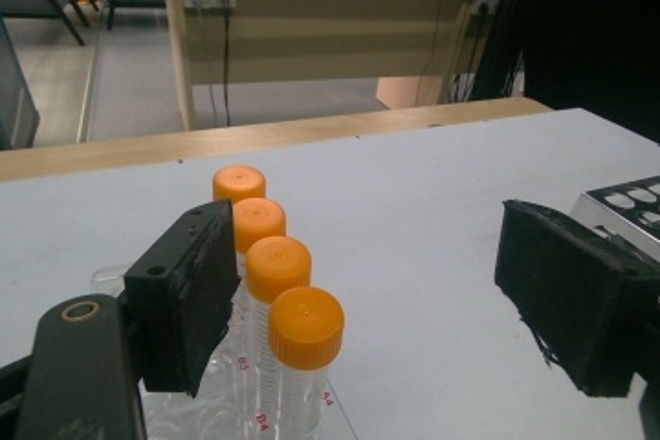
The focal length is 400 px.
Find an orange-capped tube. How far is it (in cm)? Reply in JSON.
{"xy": [239, 178], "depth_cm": 15.6}
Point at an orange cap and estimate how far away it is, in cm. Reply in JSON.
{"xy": [305, 310], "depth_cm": 10.8}
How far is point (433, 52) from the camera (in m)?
1.683
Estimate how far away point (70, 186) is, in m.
0.342
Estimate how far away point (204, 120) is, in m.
1.692
